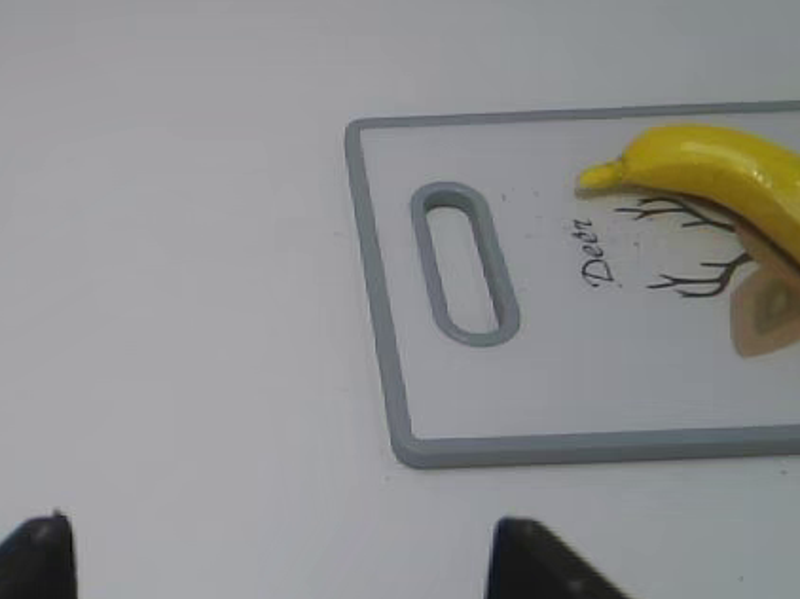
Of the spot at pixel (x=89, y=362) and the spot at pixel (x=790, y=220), the spot at pixel (x=89, y=362) is lower.
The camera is 33.3 cm above the table.
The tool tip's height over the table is 22.0 cm.
